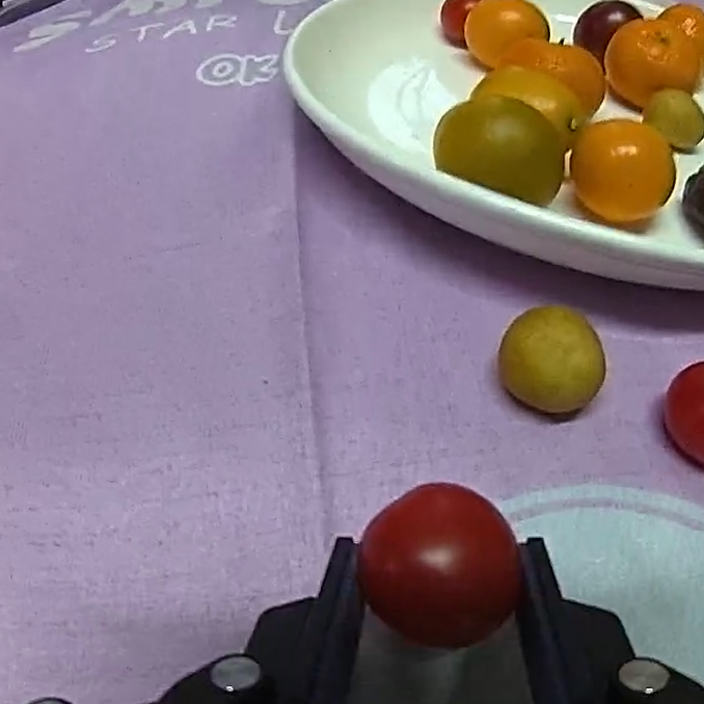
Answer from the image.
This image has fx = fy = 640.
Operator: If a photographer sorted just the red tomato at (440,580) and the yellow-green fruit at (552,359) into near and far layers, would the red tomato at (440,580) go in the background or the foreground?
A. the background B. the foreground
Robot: B. the foreground
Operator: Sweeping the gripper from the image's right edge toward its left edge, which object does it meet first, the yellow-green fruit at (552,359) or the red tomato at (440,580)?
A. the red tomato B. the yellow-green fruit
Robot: B. the yellow-green fruit
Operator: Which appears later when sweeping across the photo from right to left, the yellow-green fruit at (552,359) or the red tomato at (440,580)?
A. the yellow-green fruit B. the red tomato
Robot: B. the red tomato
